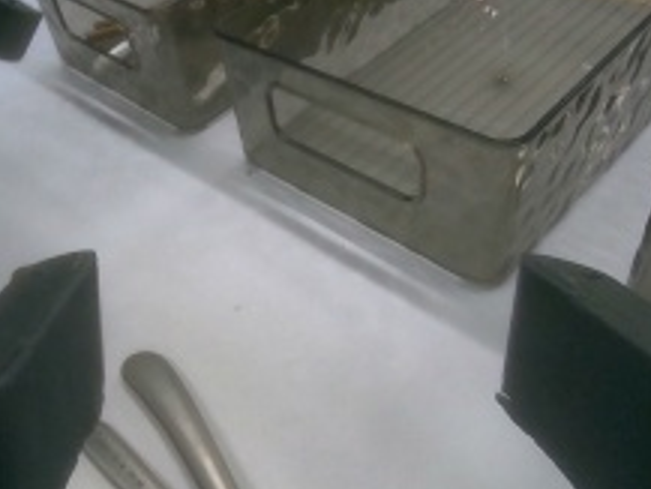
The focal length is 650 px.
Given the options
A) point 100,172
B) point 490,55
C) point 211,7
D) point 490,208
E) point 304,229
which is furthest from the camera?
point 490,55

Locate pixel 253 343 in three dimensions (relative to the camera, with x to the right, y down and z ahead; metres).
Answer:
(-0.030, 0.041, 0.266)

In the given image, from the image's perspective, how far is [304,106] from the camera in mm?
314

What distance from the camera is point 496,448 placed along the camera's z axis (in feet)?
0.753

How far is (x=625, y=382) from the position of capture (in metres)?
0.078

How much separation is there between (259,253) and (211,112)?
110 millimetres

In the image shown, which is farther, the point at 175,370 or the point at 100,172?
the point at 100,172

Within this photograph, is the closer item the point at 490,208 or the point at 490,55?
the point at 490,208

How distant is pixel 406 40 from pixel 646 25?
16.5cm

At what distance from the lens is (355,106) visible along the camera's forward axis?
25.5 cm

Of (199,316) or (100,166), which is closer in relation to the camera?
(199,316)

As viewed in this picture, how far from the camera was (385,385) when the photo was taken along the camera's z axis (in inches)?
9.80

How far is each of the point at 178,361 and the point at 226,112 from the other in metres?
0.169

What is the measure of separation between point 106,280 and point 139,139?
0.107 m

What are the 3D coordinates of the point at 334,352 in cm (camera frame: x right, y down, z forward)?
(0.3, 4.3, 26.1)

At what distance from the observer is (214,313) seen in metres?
0.278

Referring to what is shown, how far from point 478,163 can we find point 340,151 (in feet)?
0.363

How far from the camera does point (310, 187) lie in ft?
1.037

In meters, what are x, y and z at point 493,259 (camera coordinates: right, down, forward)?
(0.064, 0.006, 0.263)

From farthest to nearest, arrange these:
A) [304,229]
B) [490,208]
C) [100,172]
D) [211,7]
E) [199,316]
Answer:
[100,172] > [211,7] > [304,229] > [199,316] > [490,208]

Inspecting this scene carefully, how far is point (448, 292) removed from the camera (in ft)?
0.907

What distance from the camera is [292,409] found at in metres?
0.245

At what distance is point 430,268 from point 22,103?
292mm
